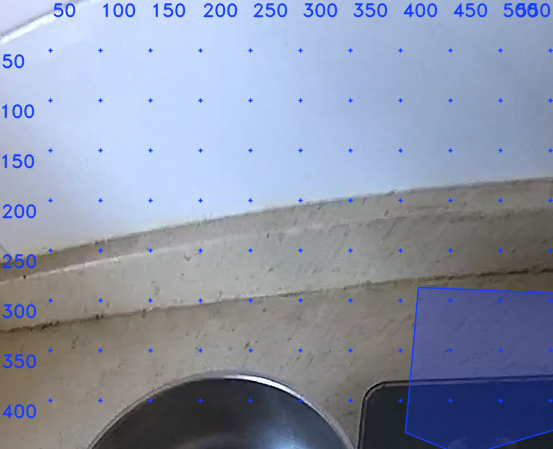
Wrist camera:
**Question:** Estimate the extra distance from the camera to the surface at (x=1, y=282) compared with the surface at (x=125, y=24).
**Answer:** roughly 108 mm

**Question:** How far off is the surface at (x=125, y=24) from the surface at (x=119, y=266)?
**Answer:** roughly 130 mm

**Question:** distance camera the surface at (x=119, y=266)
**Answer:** roughly 316 mm

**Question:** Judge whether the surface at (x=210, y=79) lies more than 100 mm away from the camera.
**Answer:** yep

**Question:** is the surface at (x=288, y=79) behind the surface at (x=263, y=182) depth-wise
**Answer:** nope

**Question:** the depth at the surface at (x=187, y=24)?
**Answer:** roughly 230 mm

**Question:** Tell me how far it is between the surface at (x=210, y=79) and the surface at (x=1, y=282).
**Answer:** roughly 182 mm

